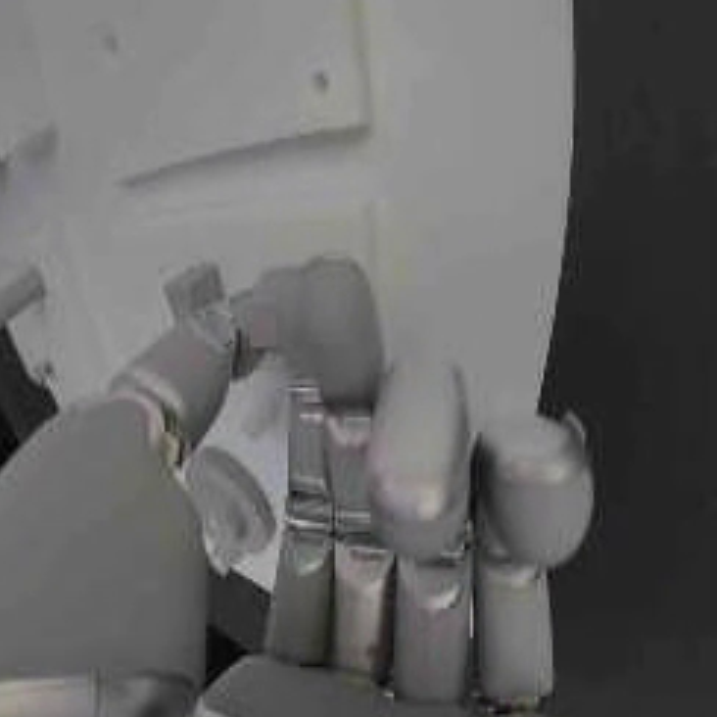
Seen from the camera, point (x=74, y=310) lies at a depth of 0.194 m.
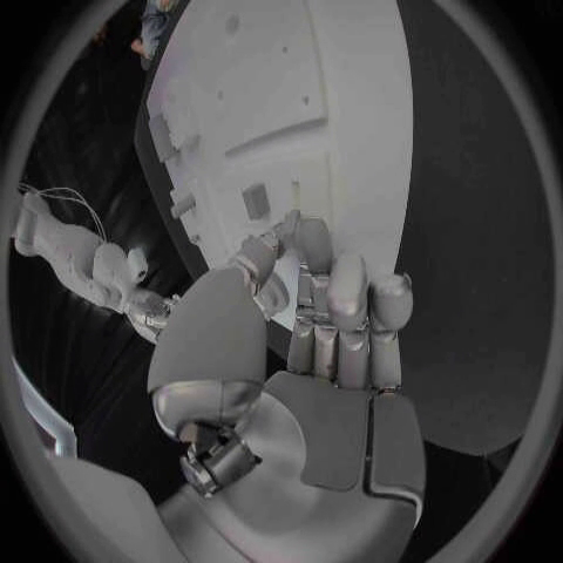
Seen from the camera, point (x=380, y=192) lies at a depth of 0.084 m.
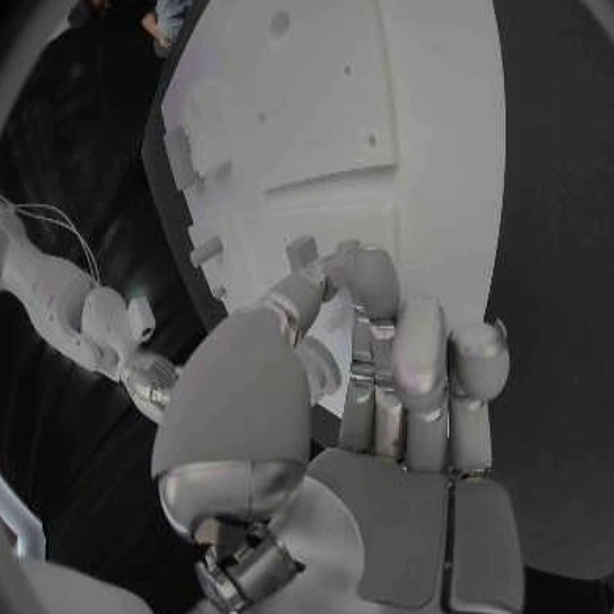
Seen from the camera, point (x=236, y=212) lies at a depth of 0.209 m.
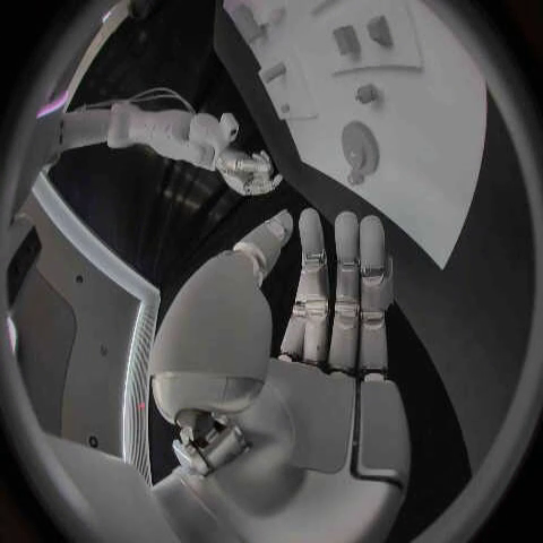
Seen from the camera, point (x=326, y=198) lies at a depth of 0.385 m.
